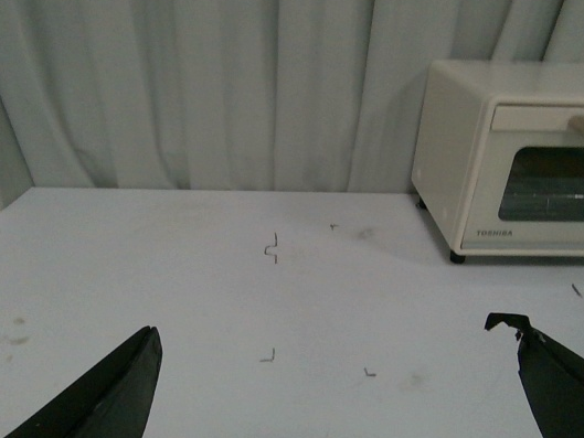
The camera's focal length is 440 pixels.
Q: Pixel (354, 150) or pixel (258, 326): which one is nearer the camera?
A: Pixel (258, 326).
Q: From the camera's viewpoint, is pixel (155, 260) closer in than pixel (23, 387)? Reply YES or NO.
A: NO.
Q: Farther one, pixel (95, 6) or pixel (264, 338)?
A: Pixel (95, 6).
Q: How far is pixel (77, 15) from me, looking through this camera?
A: Approximately 55.4 centimetres.
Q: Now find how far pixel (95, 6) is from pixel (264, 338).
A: Approximately 45.2 centimetres.
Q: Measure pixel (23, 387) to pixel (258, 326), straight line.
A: Approximately 21.9 centimetres.
